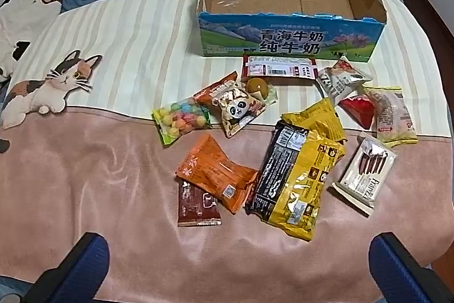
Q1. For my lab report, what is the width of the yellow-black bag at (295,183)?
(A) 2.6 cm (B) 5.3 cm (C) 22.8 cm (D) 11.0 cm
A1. D

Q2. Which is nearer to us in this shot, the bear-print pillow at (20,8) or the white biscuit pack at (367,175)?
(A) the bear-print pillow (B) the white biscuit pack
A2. B

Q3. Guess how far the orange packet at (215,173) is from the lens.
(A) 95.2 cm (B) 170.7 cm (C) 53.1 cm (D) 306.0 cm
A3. C

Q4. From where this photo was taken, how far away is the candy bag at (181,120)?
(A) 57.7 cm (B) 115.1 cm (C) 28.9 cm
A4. A

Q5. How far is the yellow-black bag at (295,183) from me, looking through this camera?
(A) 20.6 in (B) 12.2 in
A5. A

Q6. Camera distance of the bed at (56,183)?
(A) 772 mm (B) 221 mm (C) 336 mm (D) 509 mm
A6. D

